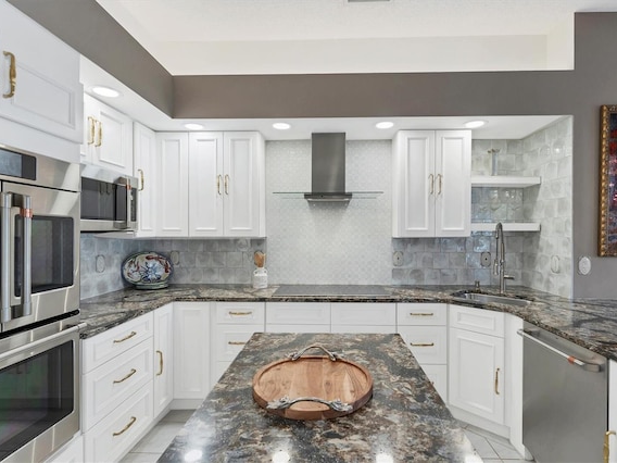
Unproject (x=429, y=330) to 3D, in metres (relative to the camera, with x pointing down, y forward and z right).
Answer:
(0.75, 2.52, 0.92)

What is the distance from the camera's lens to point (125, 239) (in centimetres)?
307

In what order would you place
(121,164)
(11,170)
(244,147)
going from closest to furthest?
(11,170)
(121,164)
(244,147)

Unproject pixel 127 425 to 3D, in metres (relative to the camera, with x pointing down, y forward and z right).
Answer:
(1.17, 2.08, -1.08)

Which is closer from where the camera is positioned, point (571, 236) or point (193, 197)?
point (571, 236)

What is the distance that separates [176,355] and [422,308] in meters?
1.92

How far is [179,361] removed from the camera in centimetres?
266

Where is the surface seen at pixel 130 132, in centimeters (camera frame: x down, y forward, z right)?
(-75, 260, -133)

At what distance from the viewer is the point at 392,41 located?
283cm

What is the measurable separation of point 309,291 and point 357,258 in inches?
24.8

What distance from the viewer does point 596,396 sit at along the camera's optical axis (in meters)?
1.46

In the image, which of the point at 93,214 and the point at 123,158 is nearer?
the point at 93,214

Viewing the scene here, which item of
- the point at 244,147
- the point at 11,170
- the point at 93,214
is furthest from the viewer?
the point at 244,147

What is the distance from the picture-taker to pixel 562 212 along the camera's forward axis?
2427 millimetres

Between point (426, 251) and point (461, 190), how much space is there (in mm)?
657

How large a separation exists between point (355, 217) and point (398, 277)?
0.68 metres

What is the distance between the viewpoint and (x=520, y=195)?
3003mm

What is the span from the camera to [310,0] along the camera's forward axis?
2.31 m

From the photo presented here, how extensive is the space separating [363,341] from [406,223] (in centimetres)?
157

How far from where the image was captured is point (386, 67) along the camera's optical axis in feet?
9.40

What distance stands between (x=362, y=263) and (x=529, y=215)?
153cm

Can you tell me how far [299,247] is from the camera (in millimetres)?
3216

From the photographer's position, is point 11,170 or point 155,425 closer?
point 11,170
